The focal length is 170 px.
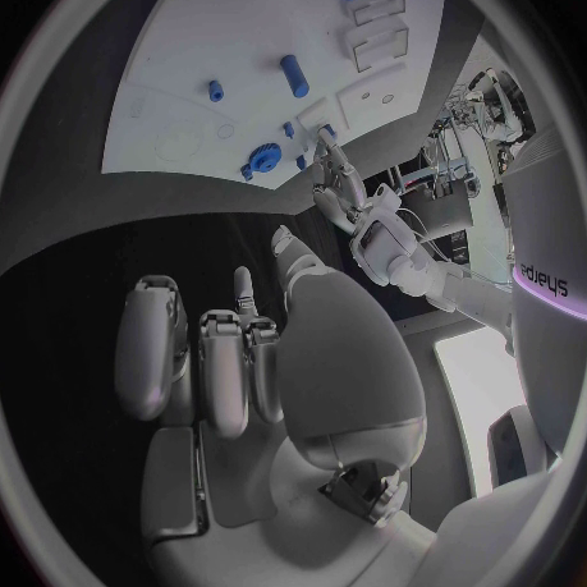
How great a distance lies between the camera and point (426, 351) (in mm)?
1728

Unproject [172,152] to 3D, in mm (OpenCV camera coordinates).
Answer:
(-156, -148, 161)

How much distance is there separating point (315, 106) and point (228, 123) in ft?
0.411

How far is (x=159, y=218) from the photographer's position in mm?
282

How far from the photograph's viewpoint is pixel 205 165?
0.224 meters

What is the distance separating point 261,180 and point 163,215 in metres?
0.228

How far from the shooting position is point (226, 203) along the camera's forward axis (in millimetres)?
402

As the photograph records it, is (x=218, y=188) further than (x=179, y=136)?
Yes

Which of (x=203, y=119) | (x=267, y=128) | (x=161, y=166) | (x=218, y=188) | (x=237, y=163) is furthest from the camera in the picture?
(x=218, y=188)

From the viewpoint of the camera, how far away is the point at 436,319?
2.163m

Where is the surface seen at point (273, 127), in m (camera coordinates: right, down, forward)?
(-0.029, -0.202, 0.214)

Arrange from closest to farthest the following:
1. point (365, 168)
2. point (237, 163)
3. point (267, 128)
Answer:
1. point (267, 128)
2. point (237, 163)
3. point (365, 168)

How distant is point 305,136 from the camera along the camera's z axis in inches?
10.44

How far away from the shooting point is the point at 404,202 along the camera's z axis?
1427 mm

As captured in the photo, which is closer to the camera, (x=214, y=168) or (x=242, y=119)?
(x=242, y=119)

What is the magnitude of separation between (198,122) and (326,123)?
20.2cm

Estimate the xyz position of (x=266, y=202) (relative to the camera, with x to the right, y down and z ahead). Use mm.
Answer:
(-85, -236, 524)

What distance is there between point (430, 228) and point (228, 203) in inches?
63.94

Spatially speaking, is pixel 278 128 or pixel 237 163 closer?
pixel 278 128

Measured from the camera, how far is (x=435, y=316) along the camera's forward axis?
87.09 inches

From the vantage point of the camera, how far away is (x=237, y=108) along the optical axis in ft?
0.468

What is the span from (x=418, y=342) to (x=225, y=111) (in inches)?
99.56

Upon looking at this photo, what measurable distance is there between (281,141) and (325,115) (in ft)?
0.271
